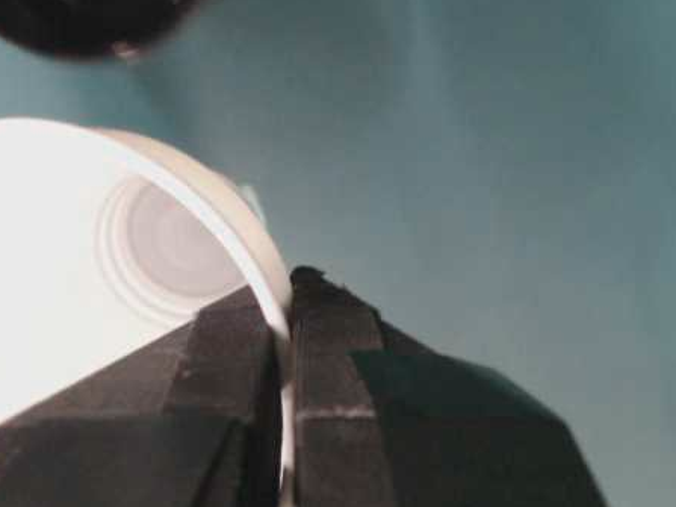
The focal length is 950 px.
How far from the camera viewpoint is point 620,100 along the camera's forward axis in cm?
28.2

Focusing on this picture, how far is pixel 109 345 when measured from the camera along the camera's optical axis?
166 mm

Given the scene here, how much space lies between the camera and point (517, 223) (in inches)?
11.75

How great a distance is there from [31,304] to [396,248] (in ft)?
0.534

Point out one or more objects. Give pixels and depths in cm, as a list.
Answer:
- paper cup (20,335): 15.5 cm

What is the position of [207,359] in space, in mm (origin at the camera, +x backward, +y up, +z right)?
(-88, -10, -12)

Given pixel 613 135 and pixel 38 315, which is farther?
pixel 613 135

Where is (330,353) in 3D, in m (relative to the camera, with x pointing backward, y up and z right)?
(-0.088, -0.009, -0.001)

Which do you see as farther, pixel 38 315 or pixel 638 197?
pixel 638 197

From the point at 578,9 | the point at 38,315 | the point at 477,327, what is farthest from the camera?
the point at 477,327

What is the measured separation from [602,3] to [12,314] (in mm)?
192

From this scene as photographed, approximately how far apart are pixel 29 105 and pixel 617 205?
7.25 inches

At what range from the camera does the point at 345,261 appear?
0.306m

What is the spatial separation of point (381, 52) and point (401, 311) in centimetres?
8.4

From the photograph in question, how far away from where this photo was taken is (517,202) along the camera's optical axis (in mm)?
296

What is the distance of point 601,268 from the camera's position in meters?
0.302

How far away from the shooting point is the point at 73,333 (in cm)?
16.2

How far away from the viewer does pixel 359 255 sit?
0.305 metres
